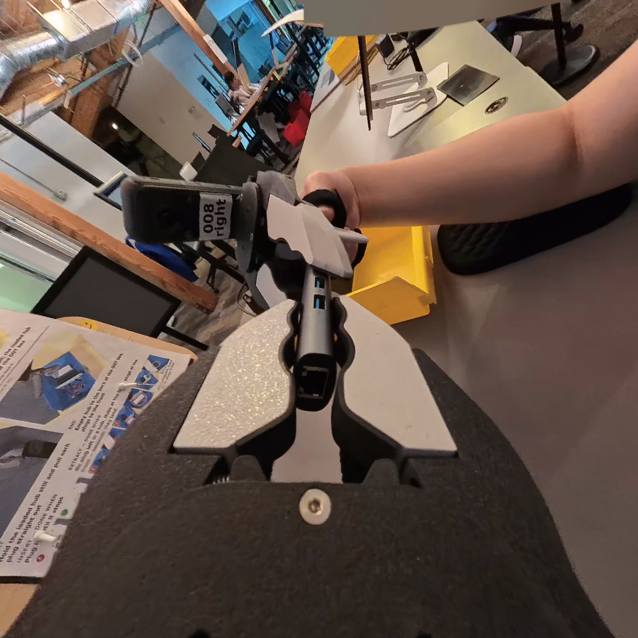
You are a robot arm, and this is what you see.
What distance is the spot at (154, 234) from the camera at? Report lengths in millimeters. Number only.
198

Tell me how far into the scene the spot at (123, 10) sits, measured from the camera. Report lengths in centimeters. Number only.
388.0

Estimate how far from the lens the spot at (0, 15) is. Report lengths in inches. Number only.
119.8

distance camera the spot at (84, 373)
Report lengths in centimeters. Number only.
38.6

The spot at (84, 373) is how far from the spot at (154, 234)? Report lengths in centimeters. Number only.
32.0

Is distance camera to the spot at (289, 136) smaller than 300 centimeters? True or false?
False

